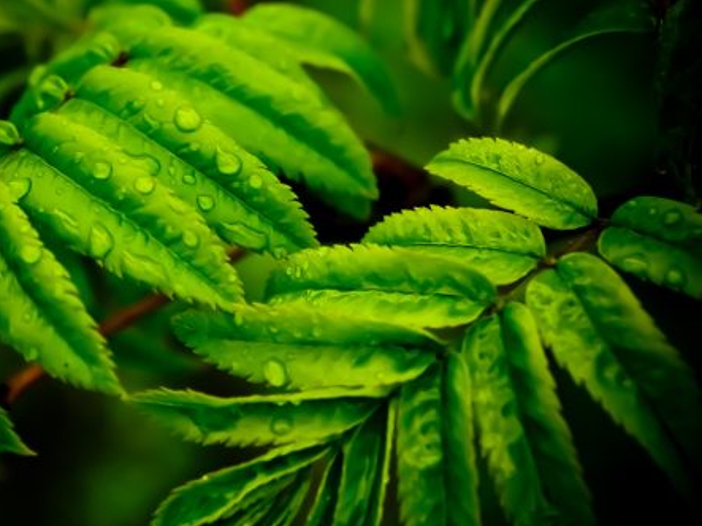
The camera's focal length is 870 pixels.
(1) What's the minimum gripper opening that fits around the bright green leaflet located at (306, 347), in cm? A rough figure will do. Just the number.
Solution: 1
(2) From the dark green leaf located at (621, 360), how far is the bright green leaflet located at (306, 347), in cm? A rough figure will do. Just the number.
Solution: 4
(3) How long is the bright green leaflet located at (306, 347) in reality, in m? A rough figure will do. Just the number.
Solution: 0.04
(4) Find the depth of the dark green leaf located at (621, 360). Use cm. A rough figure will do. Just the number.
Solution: 11
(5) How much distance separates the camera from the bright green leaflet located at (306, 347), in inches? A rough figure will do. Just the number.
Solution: 5
